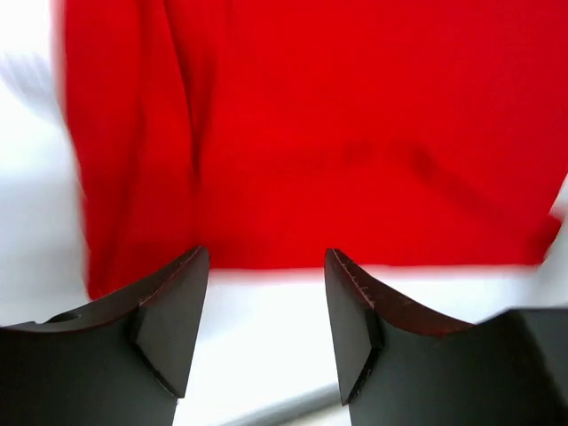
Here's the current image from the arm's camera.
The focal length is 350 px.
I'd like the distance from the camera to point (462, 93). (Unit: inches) Depth: 12.5 inches.
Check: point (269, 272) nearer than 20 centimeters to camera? no
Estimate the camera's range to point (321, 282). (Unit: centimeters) I'd estimate 31.4 centimeters.
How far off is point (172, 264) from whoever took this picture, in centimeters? 12.1 centimeters from the camera.
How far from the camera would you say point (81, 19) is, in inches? I'd estimate 6.8 inches.
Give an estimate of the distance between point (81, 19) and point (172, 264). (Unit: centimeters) Estimated: 14.2 centimeters.
